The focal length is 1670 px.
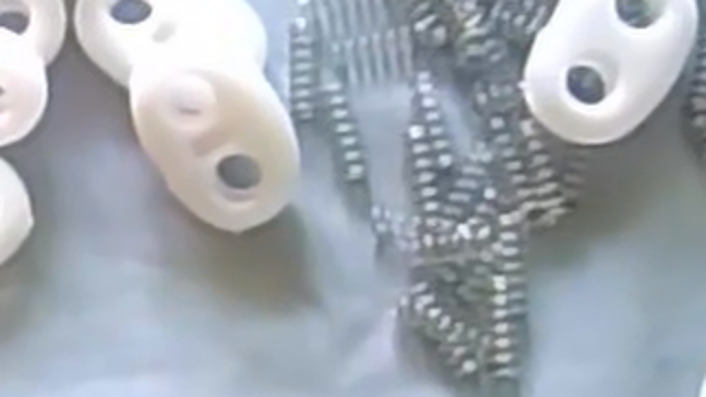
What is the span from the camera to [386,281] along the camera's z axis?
0.614ft

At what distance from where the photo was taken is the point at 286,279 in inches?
7.36

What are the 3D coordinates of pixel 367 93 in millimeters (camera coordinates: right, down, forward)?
(2, -12, 192)

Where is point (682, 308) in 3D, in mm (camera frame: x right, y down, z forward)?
(36, 12, 189)

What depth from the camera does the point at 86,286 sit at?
185 mm

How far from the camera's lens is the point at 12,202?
181 mm

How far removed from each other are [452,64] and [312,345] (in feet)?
0.118

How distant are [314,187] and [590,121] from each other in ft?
0.102

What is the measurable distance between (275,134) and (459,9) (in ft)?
0.091

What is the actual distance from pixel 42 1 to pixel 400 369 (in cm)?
5.7

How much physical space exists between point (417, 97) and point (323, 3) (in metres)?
0.015

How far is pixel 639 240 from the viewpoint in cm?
19.0

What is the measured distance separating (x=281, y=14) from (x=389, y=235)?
2.9 cm

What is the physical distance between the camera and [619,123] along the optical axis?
186 mm

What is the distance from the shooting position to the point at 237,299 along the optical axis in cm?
18.6

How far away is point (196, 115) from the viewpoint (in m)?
0.179

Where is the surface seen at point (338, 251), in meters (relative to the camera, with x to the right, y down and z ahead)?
(-0.002, 0.006, 0.188)

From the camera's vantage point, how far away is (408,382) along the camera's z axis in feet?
0.605
